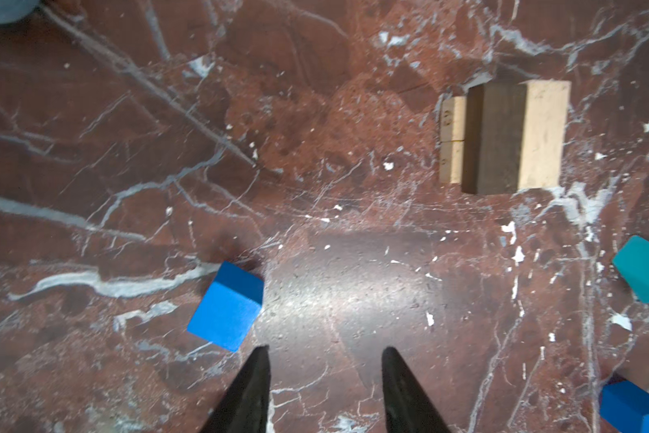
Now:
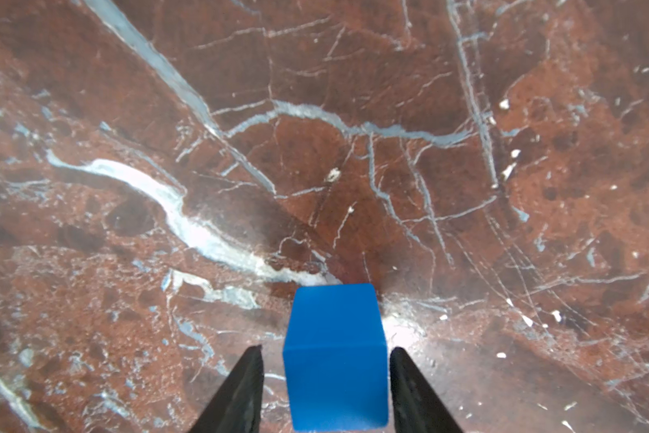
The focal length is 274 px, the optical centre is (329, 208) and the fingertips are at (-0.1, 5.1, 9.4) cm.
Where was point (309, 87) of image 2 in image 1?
[128, 177]
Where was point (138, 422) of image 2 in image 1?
[151, 426]
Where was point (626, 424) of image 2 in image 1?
[425, 240]
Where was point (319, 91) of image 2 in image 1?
[134, 176]
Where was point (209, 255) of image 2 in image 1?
[131, 294]
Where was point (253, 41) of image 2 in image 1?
[86, 173]
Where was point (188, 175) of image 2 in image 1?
[93, 259]
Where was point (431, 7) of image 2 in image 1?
[162, 108]
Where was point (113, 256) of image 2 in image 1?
[77, 330]
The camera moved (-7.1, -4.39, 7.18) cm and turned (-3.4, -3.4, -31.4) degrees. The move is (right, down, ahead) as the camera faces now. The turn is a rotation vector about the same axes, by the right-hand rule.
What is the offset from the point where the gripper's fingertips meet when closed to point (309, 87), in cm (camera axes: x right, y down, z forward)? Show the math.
Match in image 1: (128, 177)
Lens distortion: small
Without the rotation = (128, 177) rotated by (3.4, 3.4, 31.4) degrees = (196, 68)
Disparity in x = 196 - 309 = -113 px
Pixels from centre = 196 - 329 = -133 px
Depth = (focal length * move right - pixels from centre * move ahead) / disparity = (274 * (-7.1) - (-133) * 7.18) / (-113) = (-1945.4 - (-954.94)) / (-113) = -990.46 / (-113) = 8.8 cm
Right of the camera ~ -0.6 cm
Down from the camera ~ -3.6 cm
Offset = (right, down, depth) - fingertips = (-0.6, -3.6, 8.8) - (-0.1, 5.1, 9.4) = (-0.5, -8.7, -0.6) cm
Is that point where the fingertips would close? no
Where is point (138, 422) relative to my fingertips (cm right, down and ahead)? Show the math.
Match in image 1: (151, 426)
Lens distortion: small
Without the rotation = (151, 426) rotated by (3.4, 3.4, 31.4) degrees = (102, 284)
Disparity in y = 284 - 422 = -138 px
Pixels from centre = 284 - 208 = 76 px
Depth = (focal length * move down - pixels from centre * move ahead) / disparity = (274 * (-4.39) - 76 * 7.18) / (-138) = (-1202.86 - 545.68) / (-138) = -1748.54 / (-138) = 12.7 cm
Right of the camera ~ -8.8 cm
Down from the camera ~ 9.3 cm
Offset = (right, down, depth) - fingertips = (-8.8, 9.3, 12.7) - (-0.1, 5.1, 9.4) = (-8.7, 4.2, 3.3) cm
Is that point where the fingertips would close? no
